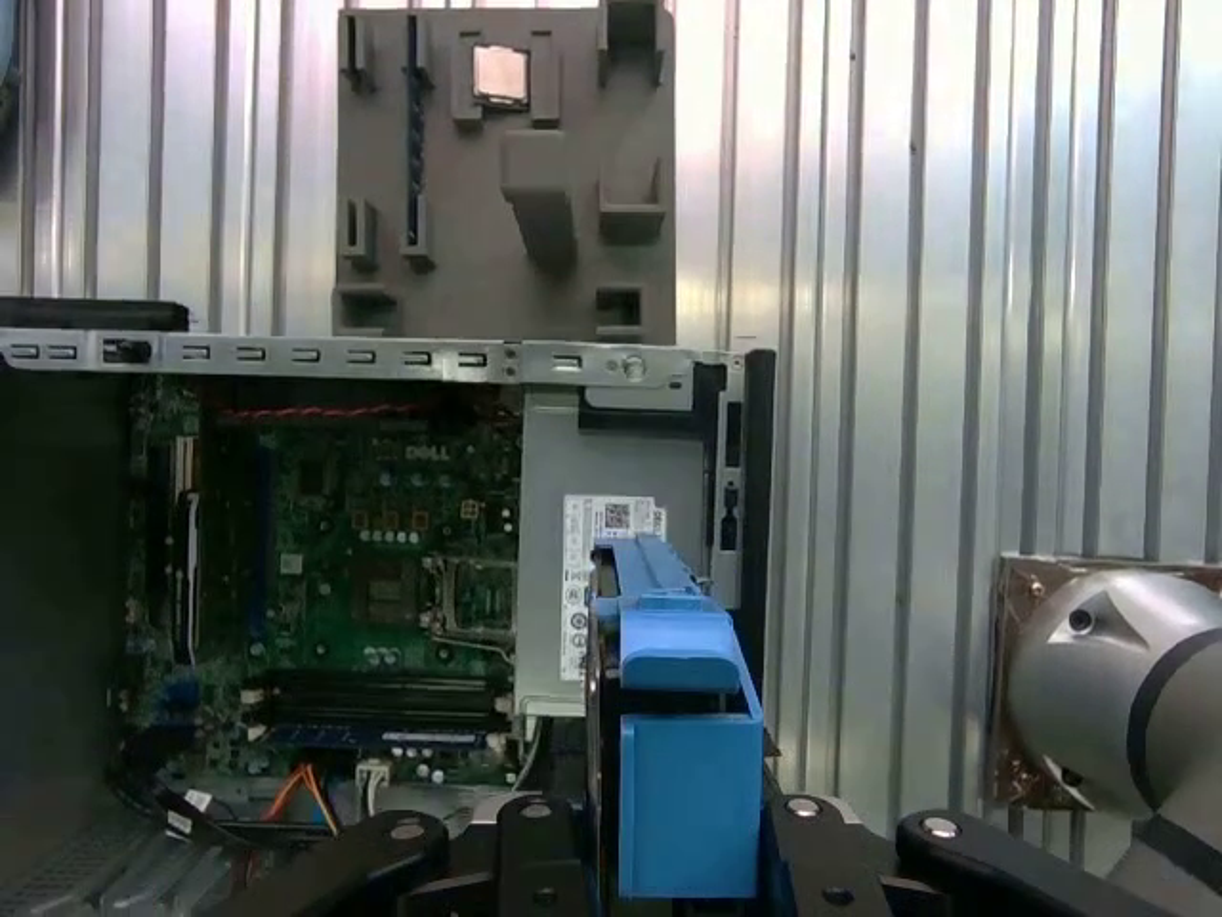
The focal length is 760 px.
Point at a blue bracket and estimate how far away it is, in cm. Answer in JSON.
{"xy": [690, 765], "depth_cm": 11.1}
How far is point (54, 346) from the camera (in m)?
0.30
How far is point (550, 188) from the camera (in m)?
0.33
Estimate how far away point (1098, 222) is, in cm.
47.8
